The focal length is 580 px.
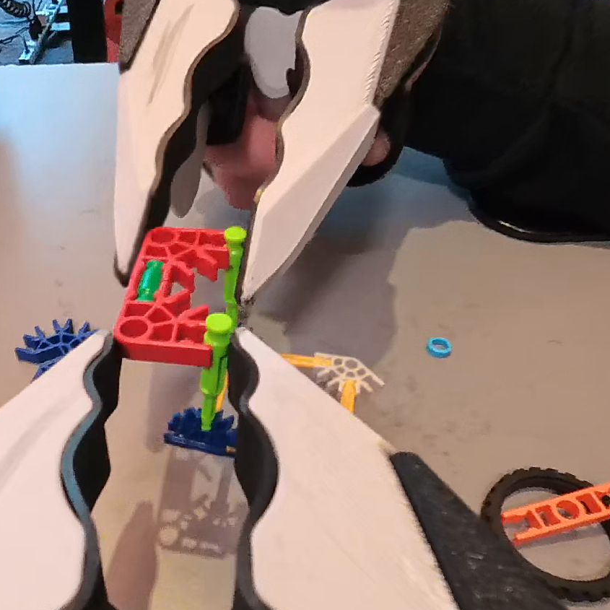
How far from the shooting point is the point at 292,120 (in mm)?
174

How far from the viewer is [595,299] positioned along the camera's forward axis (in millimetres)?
300

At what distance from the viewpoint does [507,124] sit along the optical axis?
30.4 cm

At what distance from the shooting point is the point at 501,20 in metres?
0.29

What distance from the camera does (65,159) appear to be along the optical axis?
335 mm

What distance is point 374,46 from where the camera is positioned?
0.18 m
